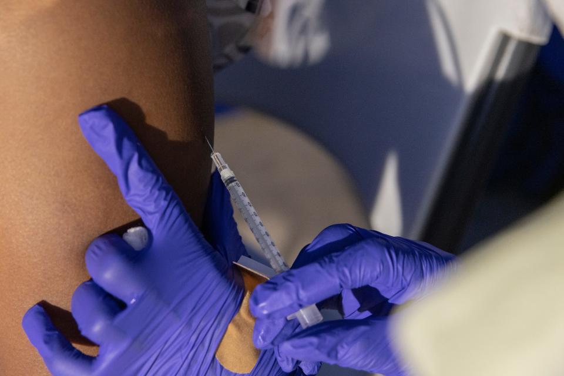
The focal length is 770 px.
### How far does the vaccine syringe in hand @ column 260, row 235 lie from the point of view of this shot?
Close to 42 centimeters.

